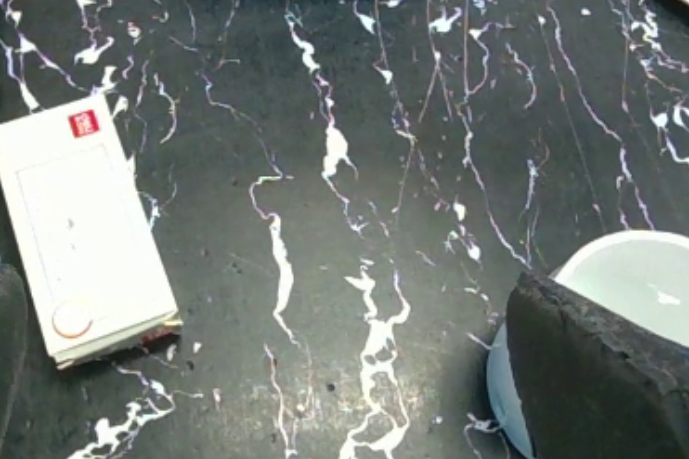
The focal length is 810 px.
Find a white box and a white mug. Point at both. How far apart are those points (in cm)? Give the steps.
White box: at (82, 229), depth ≈ 34.4 cm
White mug: at (663, 305), depth ≈ 29.8 cm
Offset in the image plane ≈ 22.9 cm
Depth offset = 34.4 − 29.8 = 4.6 cm
Straight-line distance = √(offset in the image plane² + depth offset²) = √(22.9² + 4.6²) = 23.4 cm
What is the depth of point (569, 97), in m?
0.423
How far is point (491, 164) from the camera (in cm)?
40.5
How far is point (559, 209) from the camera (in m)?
0.398
